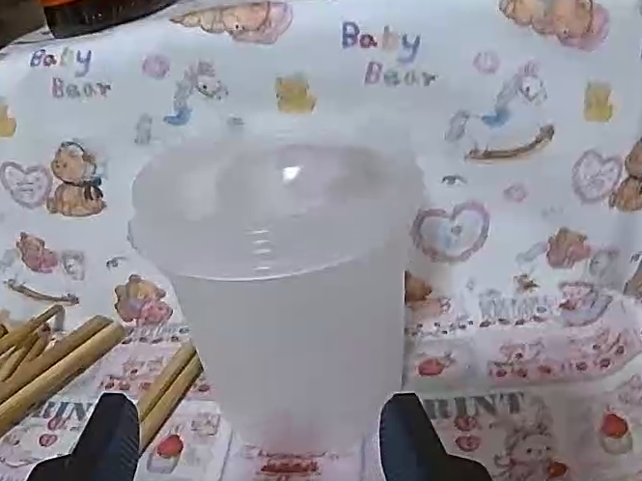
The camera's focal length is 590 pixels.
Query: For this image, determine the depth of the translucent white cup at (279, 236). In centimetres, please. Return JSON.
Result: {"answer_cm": 16.2}
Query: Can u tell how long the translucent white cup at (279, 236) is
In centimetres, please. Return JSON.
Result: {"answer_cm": 12.7}
